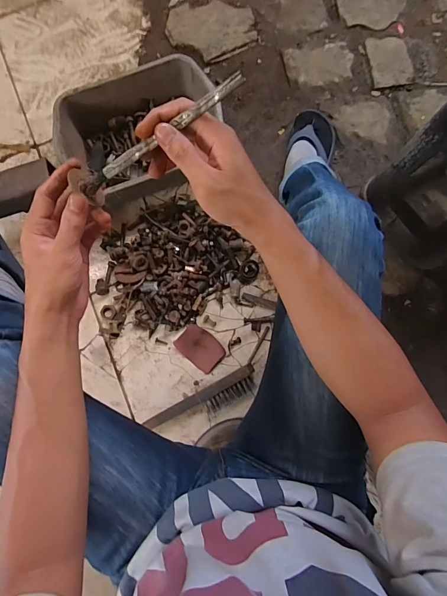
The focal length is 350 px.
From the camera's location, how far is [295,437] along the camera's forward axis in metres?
0.415

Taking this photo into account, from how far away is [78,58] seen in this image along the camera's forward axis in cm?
89.2

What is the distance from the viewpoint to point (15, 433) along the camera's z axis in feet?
1.051

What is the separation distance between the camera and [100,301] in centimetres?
77.9

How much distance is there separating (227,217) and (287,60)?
773 millimetres

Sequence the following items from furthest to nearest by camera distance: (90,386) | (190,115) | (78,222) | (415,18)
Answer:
(415,18), (90,386), (78,222), (190,115)

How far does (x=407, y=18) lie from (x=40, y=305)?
1.065m

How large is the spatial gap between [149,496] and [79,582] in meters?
0.108

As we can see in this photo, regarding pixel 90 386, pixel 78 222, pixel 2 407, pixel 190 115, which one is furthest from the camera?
pixel 90 386

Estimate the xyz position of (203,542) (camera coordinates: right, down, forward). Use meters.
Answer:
(-0.021, 0.255, 0.364)

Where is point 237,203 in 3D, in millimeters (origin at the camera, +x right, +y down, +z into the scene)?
(12, -79, 292)

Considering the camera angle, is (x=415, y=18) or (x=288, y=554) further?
(x=415, y=18)

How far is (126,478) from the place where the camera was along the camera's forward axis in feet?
1.316

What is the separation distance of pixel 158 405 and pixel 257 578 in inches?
18.65

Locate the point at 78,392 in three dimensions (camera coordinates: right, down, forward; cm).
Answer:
(-14.4, 9.4, 34.7)

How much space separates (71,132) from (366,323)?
0.763 m

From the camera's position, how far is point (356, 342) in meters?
0.316

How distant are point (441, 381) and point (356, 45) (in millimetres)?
809

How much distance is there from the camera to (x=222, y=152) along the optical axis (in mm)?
283

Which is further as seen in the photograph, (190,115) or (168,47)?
(168,47)

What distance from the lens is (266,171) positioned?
0.833 meters

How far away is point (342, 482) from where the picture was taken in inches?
16.56
